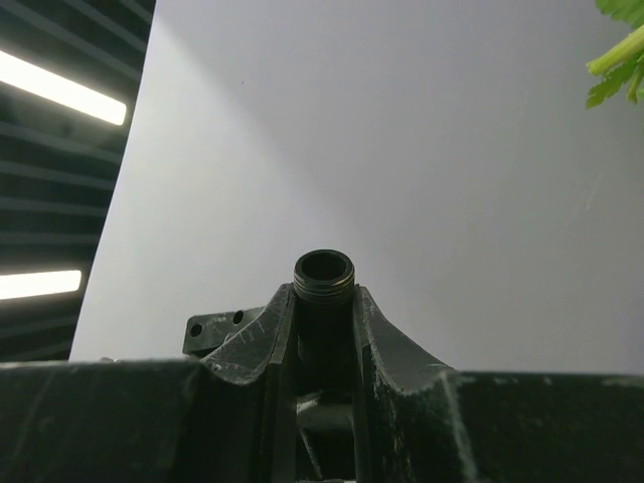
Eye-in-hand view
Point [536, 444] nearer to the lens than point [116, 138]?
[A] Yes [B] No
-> A
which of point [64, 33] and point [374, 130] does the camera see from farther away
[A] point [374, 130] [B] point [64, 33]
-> B
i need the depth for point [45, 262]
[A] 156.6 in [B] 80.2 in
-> B
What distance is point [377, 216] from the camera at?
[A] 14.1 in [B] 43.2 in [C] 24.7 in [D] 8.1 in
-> C
